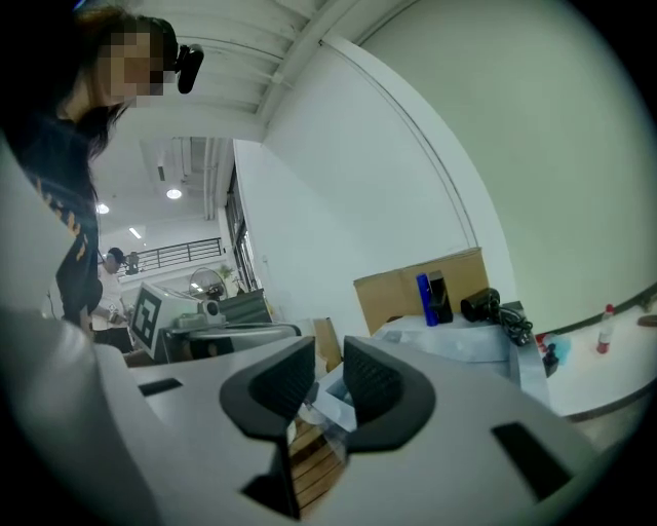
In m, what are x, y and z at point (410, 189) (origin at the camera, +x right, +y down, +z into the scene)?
(0.318, -0.278, 0.533)

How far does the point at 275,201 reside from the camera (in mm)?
1353

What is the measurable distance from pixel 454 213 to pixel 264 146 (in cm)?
180.4

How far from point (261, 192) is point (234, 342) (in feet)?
5.987

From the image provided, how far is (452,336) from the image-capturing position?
1.188 ft

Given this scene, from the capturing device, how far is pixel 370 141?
1.954 feet

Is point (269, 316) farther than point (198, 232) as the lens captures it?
No

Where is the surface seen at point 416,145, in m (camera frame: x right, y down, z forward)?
(0.337, -0.443, 0.466)

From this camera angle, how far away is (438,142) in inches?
15.12

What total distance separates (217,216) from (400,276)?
677.3 centimetres

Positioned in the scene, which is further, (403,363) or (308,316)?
(308,316)

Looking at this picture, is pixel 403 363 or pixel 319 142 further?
pixel 319 142

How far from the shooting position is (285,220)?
50.09 inches

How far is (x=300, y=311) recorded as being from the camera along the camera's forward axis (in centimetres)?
141.0

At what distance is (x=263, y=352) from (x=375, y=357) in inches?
2.41

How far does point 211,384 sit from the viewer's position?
1.54 inches

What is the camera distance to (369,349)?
0.275 ft
